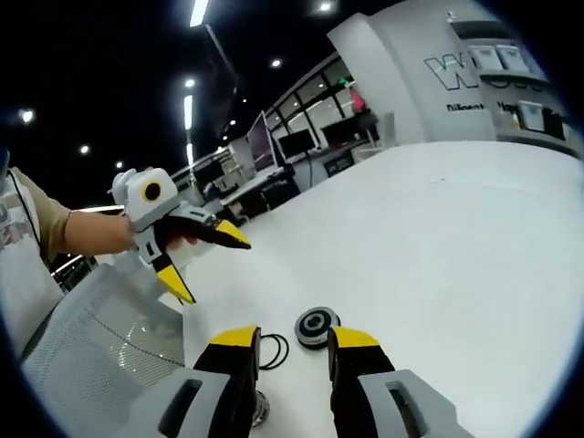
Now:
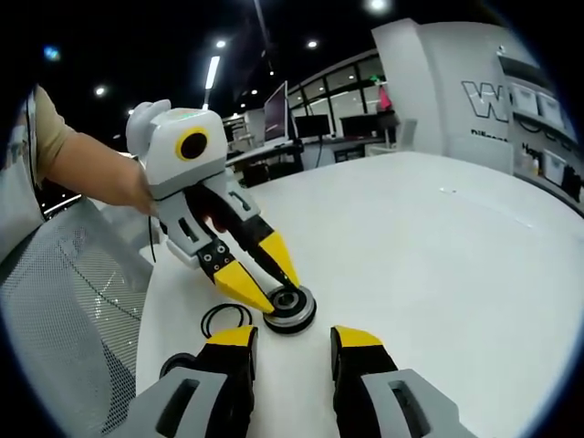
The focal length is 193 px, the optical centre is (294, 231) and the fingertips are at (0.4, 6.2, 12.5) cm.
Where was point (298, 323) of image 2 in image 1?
[326, 340]
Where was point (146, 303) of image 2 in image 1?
[184, 347]
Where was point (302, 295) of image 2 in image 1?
[327, 315]
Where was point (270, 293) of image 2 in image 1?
[300, 318]
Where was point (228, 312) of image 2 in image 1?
[267, 342]
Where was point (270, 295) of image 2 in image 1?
[300, 319]
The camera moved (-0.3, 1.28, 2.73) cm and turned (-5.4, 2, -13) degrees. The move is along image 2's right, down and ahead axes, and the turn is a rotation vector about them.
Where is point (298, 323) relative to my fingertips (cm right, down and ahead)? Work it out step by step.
Same point in image 1: (326, 340)
Lens distortion: too large to triangulate
Estimated depth ≈ 12.6 cm
Right of the camera ≈ 0.3 cm
Down from the camera ≈ 6.5 cm
Offset = (right, down, depth) - fingertips = (0.3, 6.5, 12.6) - (0.4, 6.2, 12.5) = (-0.1, 0.3, 0.1) cm
Would closing now pinch that exact spot? yes
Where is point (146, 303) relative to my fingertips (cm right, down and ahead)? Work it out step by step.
Same point in image 1: (184, 347)
Lens distortion: too large to triangulate
Estimated depth ≈ 18.0 cm
Right of the camera ≈ -18.8 cm
Down from the camera ≈ 9.2 cm
Offset = (right, down, depth) - fingertips = (-18.8, 9.2, 18.0) - (0.4, 6.2, 12.5) = (-19.2, 3.0, 5.5) cm
Would closing now pinch that exact spot? no
